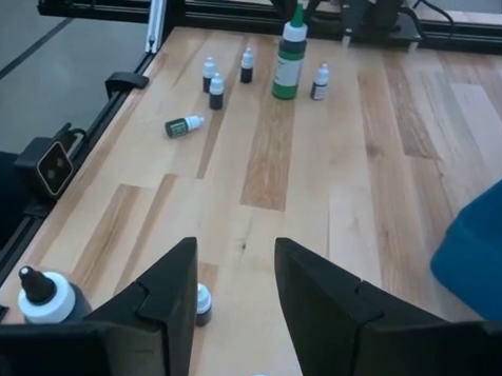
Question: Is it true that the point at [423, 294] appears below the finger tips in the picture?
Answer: Yes.

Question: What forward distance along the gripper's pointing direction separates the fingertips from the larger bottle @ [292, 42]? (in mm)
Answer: Ignoring sideways offset, the larger bottle @ [292, 42] is ahead of the fingertips along the gripper's pointing direction by 363 millimetres.

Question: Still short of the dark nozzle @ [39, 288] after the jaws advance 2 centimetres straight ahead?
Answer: Yes

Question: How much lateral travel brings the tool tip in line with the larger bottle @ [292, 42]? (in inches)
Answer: Taken left-right from the claw, the larger bottle @ [292, 42] is located 3.9 inches to the right.

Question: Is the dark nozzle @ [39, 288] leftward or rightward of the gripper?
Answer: For alignment with the dark nozzle @ [39, 288], the direction of travel is left.

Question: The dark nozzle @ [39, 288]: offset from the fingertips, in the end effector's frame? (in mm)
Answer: Measured from the fingertips in the gripper frame, the dark nozzle @ [39, 288] lies 97 millimetres to the left, 55 millimetres down and 54 millimetres forward.

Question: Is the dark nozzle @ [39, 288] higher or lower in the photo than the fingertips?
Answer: The dark nozzle @ [39, 288] is lower in the photo.

